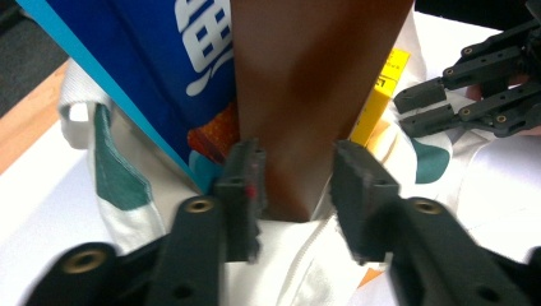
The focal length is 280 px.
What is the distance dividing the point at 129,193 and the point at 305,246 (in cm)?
9.7

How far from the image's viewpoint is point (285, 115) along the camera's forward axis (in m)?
0.12

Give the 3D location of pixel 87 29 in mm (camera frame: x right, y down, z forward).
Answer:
(-50, -34, 75)

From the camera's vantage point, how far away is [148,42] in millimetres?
92

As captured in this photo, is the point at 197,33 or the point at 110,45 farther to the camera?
the point at 197,33

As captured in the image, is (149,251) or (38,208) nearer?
(149,251)

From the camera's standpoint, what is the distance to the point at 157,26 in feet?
0.30

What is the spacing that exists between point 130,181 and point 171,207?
5.5 centimetres

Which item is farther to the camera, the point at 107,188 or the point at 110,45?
the point at 107,188

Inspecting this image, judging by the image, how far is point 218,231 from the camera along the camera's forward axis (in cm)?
6.4

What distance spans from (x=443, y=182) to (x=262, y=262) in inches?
6.35

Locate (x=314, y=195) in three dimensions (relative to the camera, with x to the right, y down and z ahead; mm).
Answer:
(23, 23, 149)

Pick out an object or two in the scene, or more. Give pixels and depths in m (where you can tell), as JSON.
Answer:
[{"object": "blue pouch", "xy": [158, 70], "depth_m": 0.101}, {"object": "brown carton", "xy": [306, 96]}, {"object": "yellow box", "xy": [380, 96], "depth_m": 0.149}]

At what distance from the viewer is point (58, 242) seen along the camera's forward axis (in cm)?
21.6

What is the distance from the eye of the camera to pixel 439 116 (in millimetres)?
214

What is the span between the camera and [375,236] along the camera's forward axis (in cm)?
7.8

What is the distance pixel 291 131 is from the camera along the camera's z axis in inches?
4.32

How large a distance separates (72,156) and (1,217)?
0.224 feet
